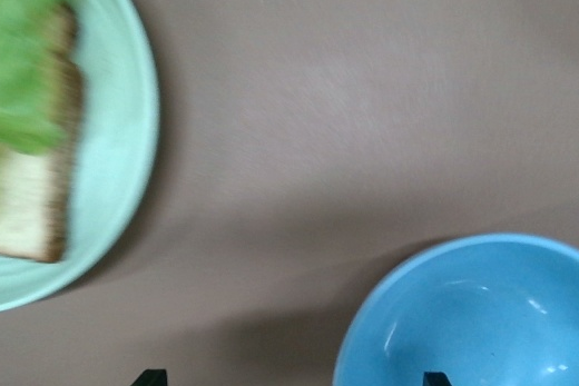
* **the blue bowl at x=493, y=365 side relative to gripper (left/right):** Right
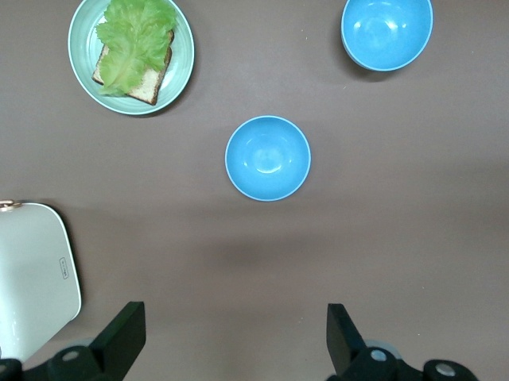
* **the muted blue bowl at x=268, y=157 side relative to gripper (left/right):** Right
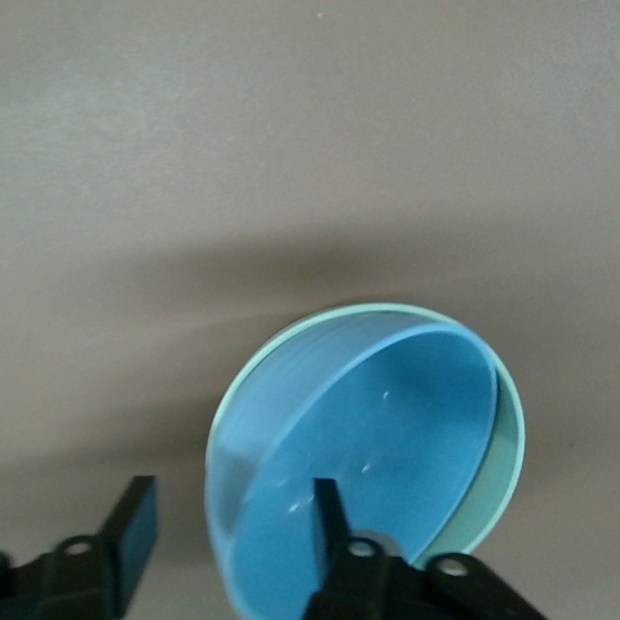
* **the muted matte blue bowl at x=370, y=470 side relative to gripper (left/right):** Right
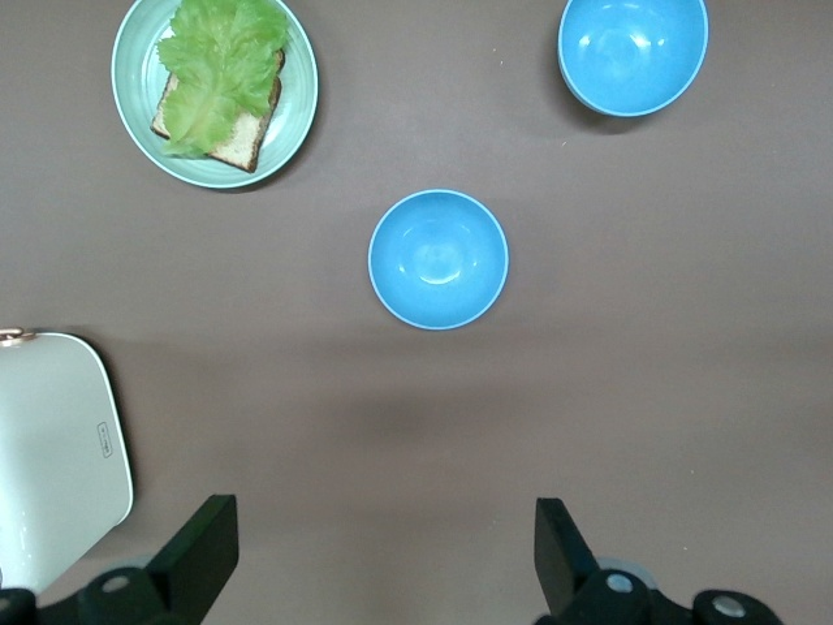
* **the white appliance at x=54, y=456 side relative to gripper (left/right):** Left
